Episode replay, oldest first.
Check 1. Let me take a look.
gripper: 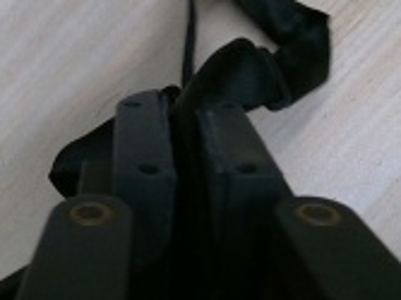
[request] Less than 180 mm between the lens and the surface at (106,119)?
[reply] yes
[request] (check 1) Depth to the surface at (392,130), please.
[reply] Looks like 159 mm.
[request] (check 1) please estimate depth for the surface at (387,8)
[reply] It's roughly 161 mm from the lens.
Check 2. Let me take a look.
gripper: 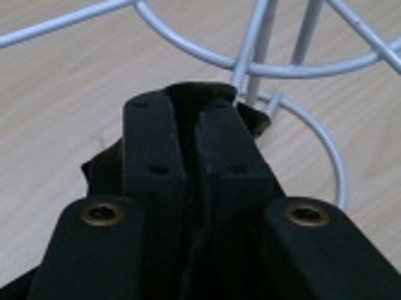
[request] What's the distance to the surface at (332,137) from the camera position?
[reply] Depth: 372 mm.
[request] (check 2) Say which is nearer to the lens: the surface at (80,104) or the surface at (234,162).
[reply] The nearer one is the surface at (234,162).
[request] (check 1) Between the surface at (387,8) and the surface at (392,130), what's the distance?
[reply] About 37 mm apart.
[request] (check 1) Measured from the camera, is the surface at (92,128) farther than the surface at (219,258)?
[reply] yes
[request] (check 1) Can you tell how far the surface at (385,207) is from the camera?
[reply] The surface at (385,207) sits about 157 mm away.
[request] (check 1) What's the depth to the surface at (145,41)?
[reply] Around 148 mm.
